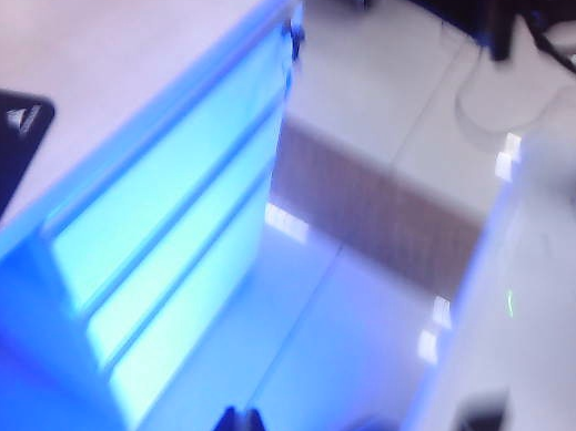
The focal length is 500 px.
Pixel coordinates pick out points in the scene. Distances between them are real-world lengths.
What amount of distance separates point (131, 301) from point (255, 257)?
55.3cm

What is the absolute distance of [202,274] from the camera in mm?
829

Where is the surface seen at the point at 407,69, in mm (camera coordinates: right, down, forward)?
(392, -479, 1648)

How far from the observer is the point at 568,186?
1.406 feet

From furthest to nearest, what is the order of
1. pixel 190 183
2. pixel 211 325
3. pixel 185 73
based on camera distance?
1. pixel 211 325
2. pixel 190 183
3. pixel 185 73

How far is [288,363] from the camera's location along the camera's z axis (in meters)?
1.06

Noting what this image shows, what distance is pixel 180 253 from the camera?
68.9cm

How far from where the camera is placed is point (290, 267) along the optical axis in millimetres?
1186

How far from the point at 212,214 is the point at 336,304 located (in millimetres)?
519

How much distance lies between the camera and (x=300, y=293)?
3.781 feet

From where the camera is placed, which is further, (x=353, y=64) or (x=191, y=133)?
(x=353, y=64)

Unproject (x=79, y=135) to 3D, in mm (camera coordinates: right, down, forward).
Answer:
(-162, -62, 394)

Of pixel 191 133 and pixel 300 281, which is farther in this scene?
pixel 300 281

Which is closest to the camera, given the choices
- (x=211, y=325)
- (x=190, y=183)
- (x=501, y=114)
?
(x=190, y=183)

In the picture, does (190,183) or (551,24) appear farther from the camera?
(190,183)

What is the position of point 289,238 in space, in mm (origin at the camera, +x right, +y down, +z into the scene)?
(3, 57, 1228)

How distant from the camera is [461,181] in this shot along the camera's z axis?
4.643 ft

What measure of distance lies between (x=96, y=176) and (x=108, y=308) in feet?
0.71

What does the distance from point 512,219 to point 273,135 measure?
18.35 inches

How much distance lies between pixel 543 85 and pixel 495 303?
62.90 inches

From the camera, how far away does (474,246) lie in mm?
1294

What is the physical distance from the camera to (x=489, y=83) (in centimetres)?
167.2

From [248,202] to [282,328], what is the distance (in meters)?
0.37
